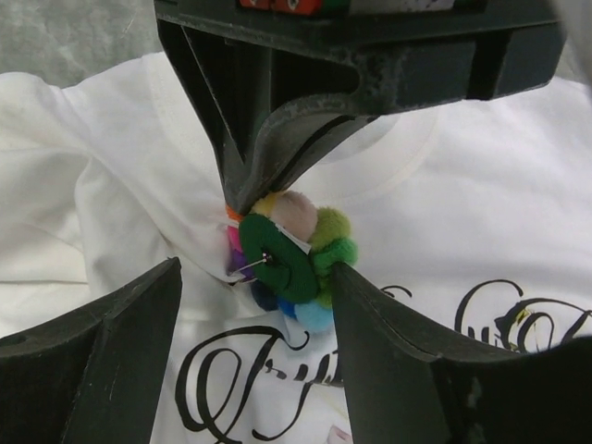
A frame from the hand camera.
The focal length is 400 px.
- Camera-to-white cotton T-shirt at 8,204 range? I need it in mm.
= 157
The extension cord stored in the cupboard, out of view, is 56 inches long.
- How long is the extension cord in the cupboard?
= 56 inches
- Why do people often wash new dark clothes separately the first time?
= The dye can run and stain lighter clothes.
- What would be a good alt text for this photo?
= A colorful cluster of fuzzy balls with a green disc on its back, above a white shirt with black cursive lettering.
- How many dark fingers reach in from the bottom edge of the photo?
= Two dark fingers reach in from the bottom edge.
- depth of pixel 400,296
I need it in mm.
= 206
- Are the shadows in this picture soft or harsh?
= Soft
